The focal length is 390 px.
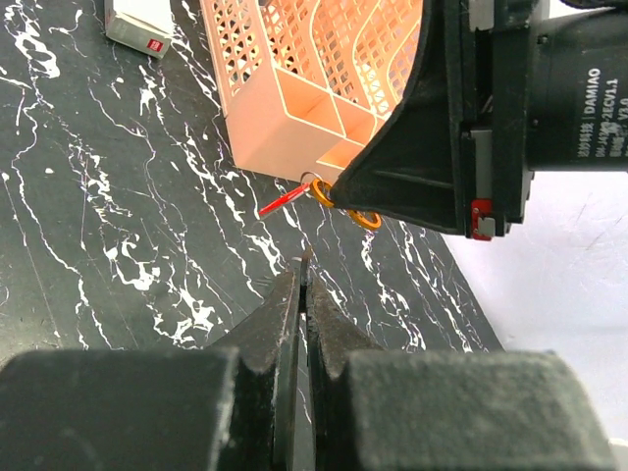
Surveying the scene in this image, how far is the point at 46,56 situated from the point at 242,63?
18.6 centimetres

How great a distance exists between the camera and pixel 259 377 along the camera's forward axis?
0.139 ft

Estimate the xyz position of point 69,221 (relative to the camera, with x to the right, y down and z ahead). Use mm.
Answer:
(-167, -12, 268)

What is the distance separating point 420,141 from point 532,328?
0.638 meters

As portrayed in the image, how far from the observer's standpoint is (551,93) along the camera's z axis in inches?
5.16

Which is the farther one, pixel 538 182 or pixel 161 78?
pixel 538 182

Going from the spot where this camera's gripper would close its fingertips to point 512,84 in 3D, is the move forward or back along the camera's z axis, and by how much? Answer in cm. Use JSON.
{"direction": "back", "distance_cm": 3.1}

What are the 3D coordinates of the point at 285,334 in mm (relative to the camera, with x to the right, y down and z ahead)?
(-5, 22, 90)

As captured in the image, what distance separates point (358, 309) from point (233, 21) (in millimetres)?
364

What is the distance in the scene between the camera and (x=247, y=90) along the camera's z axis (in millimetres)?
398

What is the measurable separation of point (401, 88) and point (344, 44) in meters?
0.151

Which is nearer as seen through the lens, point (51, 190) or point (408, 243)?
point (51, 190)

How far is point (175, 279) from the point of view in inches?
11.94

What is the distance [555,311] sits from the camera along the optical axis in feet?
2.073

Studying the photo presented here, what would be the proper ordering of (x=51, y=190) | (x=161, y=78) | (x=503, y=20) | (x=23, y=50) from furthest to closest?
(x=161, y=78)
(x=23, y=50)
(x=51, y=190)
(x=503, y=20)

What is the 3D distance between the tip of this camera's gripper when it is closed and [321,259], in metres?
0.283

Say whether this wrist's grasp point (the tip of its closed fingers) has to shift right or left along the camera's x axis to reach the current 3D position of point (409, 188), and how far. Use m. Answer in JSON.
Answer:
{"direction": "right", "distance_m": 0.048}

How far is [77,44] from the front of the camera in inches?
13.30

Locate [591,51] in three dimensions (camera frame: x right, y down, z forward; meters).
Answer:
(0.092, -0.060, 0.123)

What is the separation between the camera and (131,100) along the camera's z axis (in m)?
0.352

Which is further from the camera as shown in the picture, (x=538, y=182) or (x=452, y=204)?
(x=538, y=182)

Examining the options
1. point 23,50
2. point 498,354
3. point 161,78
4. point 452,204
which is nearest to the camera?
point 498,354

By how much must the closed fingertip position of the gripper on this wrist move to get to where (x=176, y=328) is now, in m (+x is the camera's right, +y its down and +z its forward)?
(-0.096, 0.048, 0.137)

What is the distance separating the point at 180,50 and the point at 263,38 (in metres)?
0.107

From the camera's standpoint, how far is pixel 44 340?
0.750ft

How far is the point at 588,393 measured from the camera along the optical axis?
24.77 inches

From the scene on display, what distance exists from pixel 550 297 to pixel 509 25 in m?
0.645
